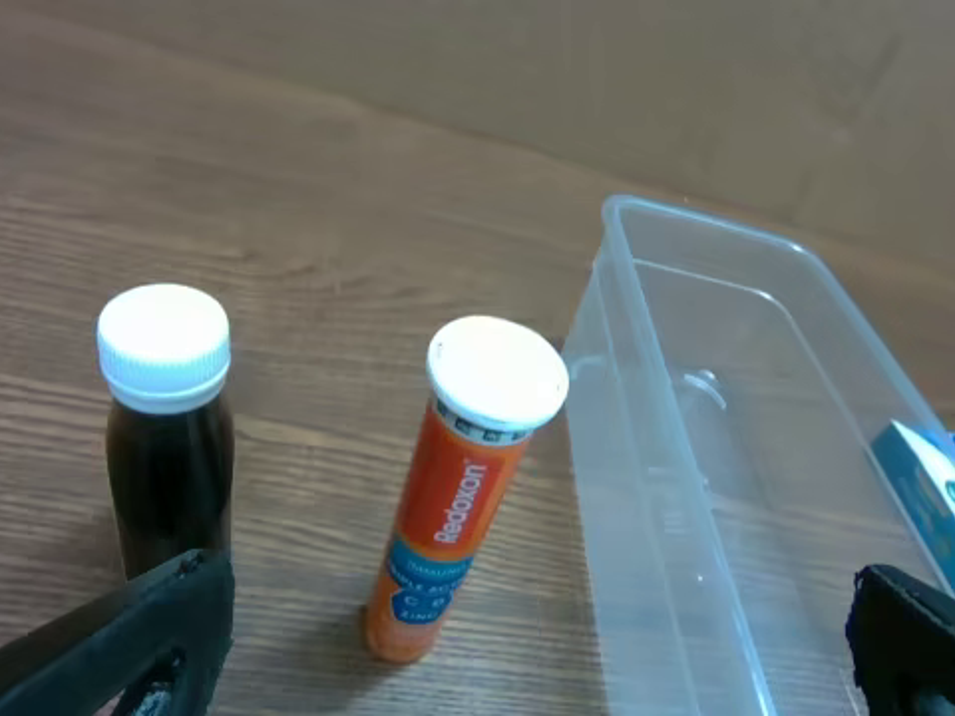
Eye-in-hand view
Prompt: Is the end effector offset to the left relative to the dark bottle seen at (164, 321)? True or false?
Response: false

Prompt: Straight-line distance from the fingertips of the gripper to the container seen at (739, 390): greater than 80 cm? True or false?
Response: false

Prompt: Which vertical image direction should the gripper follow to keep its distance from the dark bottle seen at (164, 321)?
Response: down

Prompt: Is the container seen at (739, 390) closer to the camera than the dark bottle seen at (164, 321)? Answer closer if so, farther if not.
Response: farther

